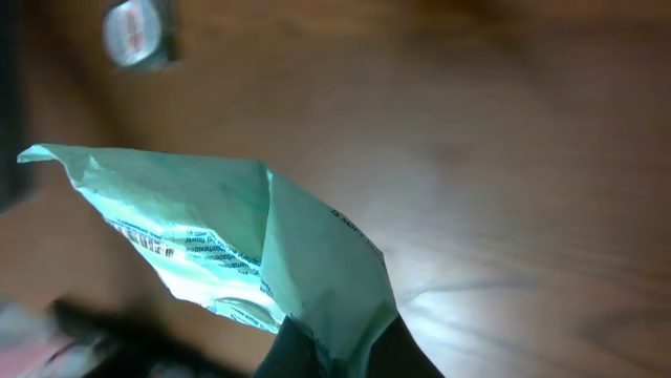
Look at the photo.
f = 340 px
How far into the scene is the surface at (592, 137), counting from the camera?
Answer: ~9.0 in
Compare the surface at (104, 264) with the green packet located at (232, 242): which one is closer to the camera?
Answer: the green packet located at (232, 242)
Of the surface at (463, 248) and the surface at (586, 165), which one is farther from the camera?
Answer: the surface at (463, 248)
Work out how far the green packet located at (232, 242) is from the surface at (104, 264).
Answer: ~19.7 in
